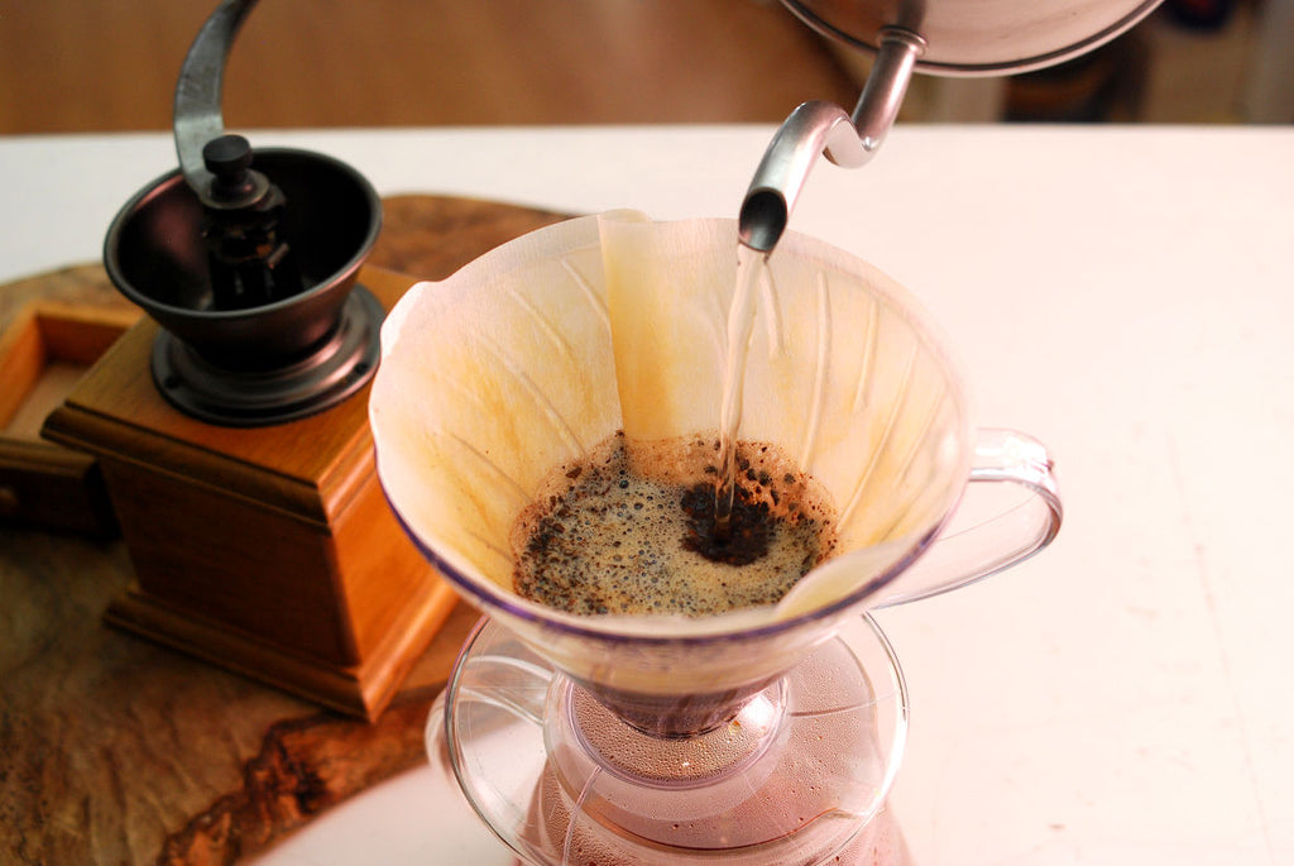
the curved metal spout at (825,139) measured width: 0.015 meters
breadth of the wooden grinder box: 0.101 meters
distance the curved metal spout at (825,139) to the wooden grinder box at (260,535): 0.168 meters
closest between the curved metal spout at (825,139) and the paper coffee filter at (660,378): the curved metal spout
